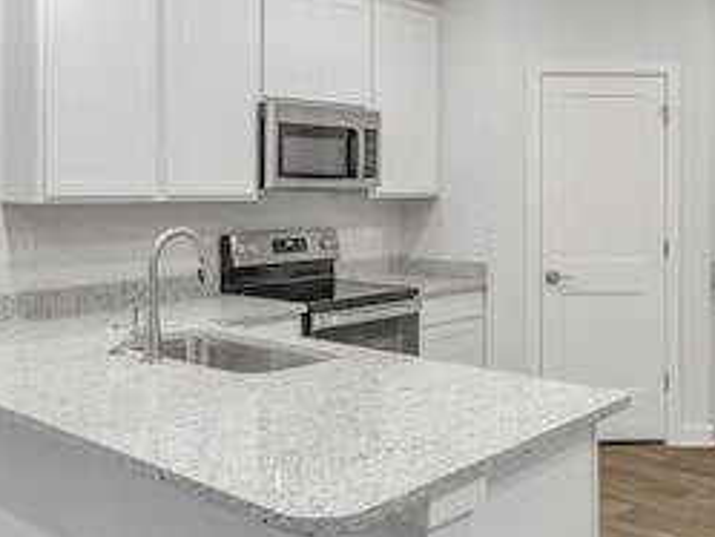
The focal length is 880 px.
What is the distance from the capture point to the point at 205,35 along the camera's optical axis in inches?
139

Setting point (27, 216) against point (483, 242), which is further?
point (483, 242)

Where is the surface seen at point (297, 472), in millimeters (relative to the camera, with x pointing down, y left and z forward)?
(344, 103, 1543)

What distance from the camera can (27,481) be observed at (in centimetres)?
257

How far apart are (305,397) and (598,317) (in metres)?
2.94

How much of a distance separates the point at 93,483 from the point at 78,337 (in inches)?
28.0

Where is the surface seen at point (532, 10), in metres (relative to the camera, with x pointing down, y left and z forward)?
(-1.38, -0.93, 4.57)

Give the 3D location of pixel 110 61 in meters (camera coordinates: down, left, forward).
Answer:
(-0.77, 0.92, 3.22)

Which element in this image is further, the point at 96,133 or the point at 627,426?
the point at 627,426

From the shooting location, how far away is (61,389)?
7.10 ft

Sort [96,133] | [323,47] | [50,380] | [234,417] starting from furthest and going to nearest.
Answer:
[323,47]
[96,133]
[50,380]
[234,417]

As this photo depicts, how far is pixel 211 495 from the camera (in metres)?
1.49

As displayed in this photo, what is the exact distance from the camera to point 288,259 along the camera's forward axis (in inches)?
165

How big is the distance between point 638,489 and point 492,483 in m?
2.55

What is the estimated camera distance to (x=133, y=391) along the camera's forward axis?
2.14 meters

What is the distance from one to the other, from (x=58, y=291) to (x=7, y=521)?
99cm

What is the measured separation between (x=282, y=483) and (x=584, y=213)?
348 cm

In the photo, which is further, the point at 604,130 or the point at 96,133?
the point at 604,130

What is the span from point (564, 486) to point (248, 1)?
8.28 feet

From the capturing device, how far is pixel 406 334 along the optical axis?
4.13 m

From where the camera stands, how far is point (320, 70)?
160 inches

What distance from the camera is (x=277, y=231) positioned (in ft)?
13.8

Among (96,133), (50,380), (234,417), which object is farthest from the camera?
(96,133)
